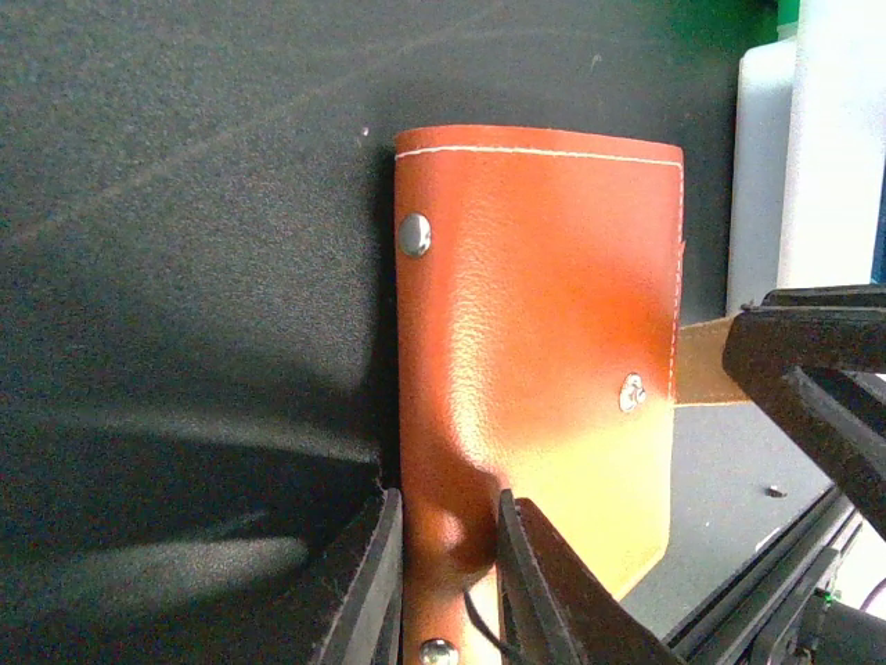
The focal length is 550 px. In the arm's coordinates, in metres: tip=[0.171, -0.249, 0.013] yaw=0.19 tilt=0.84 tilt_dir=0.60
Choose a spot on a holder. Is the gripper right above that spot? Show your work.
Holder: at (554, 319)
Going straight down, the gripper lands at: (447, 524)
Gap right in the picture ≈ 0.018 m
Gap up in the picture ≈ 0.035 m
Picture right, in the arm's axes = (cos(yaw), sin(yaw)) = (cos(0.19), sin(0.19)) = (0.982, 0.189)
Picture up, in the arm's axes = (-sin(yaw), cos(yaw)) = (-0.189, 0.982)
Move = gap right · picture right + gap up · picture up = 0.018 · (0.982, 0.189) + 0.035 · (-0.189, 0.982) = (0.011, 0.038) m
Goal = tip + move = (0.171, -0.249) + (0.011, 0.038) = (0.182, -0.211) m
Distance to move = √(0.011² + 0.038²) = 0.040 m
Lined up (within 0.02 m)? 0.040 ≥ 0.02, so no
